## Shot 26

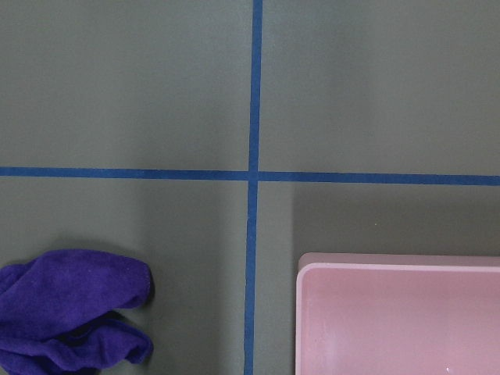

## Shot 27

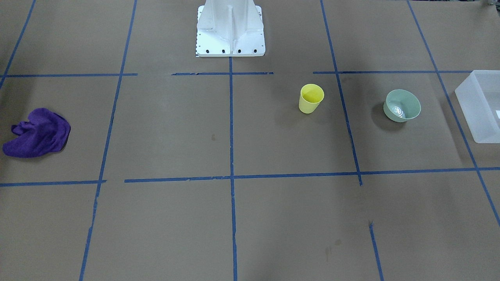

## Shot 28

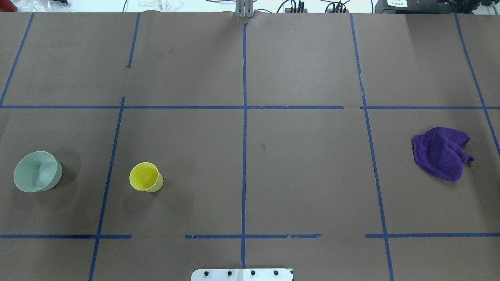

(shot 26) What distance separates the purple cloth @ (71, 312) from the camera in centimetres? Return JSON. {"result_cm": 35.1}
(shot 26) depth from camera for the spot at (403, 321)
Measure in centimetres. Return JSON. {"result_cm": 36.2}
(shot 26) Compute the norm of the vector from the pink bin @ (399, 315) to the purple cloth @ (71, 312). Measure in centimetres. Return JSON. {"result_cm": 32.4}
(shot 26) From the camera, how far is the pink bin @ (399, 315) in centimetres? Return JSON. {"result_cm": 36.3}
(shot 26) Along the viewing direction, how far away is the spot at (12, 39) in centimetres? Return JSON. {"result_cm": 39.6}
